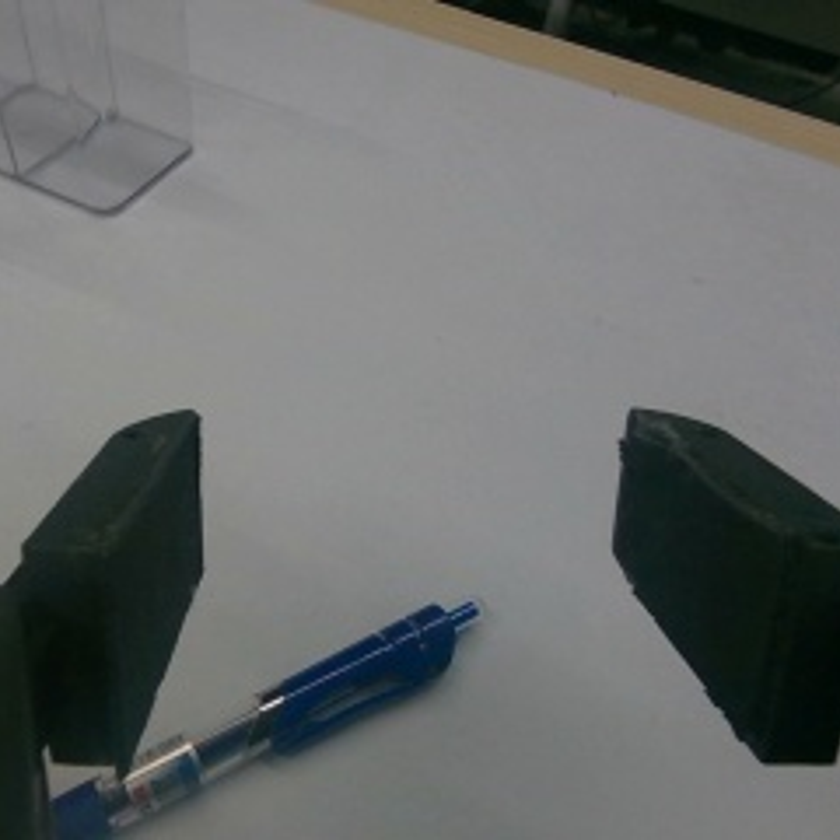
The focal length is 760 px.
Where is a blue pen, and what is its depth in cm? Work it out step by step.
Location: (390, 659)
Opposite edges: (255, 698), (284, 753)
Size in the image = √((284 - 255)² + (753 - 698)²) = 62 px
Real size ≈ 1.4 cm
Distance from the camera = focal length · real size / size in the image = 760 · 1.4 / 62 = 17.2 cm
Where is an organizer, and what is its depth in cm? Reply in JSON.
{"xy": [36, 85], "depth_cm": 25.1}
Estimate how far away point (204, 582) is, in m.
0.20
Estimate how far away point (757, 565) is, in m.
0.07
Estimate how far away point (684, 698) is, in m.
0.19
